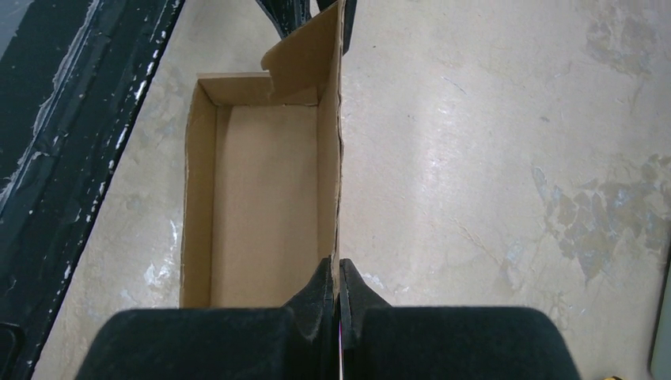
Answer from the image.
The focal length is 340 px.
From the viewpoint of this photo, point <575, 215> is 328 millimeters away.
Point <370, 119> and point <196, 180> differ in depth, and the closer of them is point <196, 180>.
From the viewpoint, point <36, 111> is farther than point <281, 33> by approximately 66 millimeters.
The camera sees point <134, 200> at a depth of 282 millimeters.
Measured from the camera, point <237, 16> is 323 millimeters away.
Straight-line distance, point <281, 33> to point <36, 111>: 225 millimeters.
